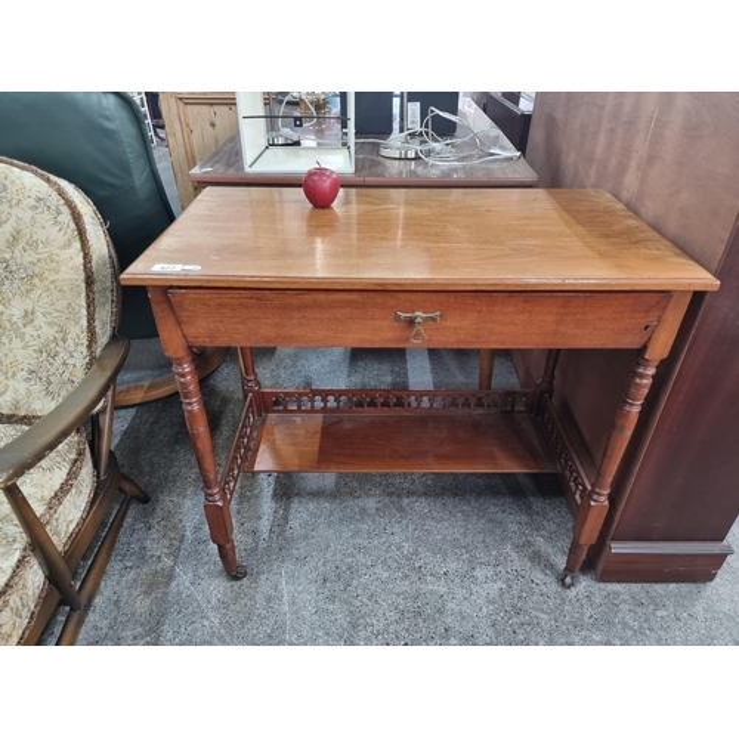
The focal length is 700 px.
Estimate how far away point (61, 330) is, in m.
1.209
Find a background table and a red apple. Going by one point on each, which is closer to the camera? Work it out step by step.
Background table: at (379, 166), depth ≈ 155.4 cm
Red apple: at (321, 186), depth ≈ 115.7 cm
Comparison: 115.7 < 155.4
Closer to the camera: red apple
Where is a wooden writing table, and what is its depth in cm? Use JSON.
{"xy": [414, 303], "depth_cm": 99.7}
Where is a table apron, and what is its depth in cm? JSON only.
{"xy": [444, 333], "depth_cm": 102.4}
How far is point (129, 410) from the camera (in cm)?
174.8
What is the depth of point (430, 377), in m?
1.879
